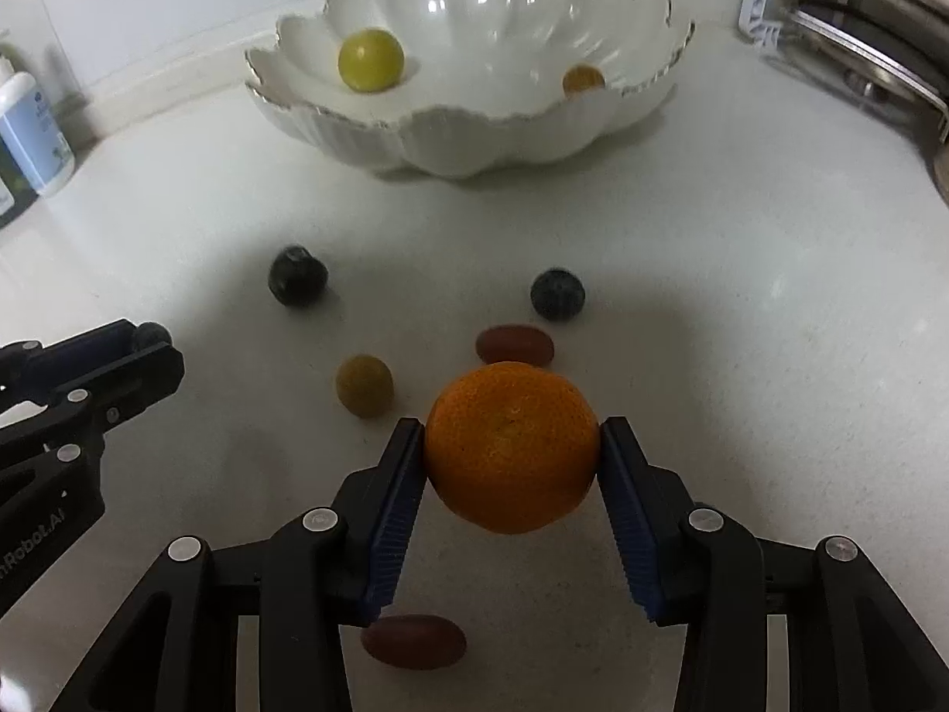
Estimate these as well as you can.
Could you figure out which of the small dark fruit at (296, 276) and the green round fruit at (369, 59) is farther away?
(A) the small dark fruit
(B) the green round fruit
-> B
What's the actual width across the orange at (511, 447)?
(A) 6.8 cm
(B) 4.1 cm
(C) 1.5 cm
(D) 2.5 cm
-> B
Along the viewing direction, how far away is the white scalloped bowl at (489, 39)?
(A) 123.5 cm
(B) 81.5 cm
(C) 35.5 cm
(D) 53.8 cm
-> C
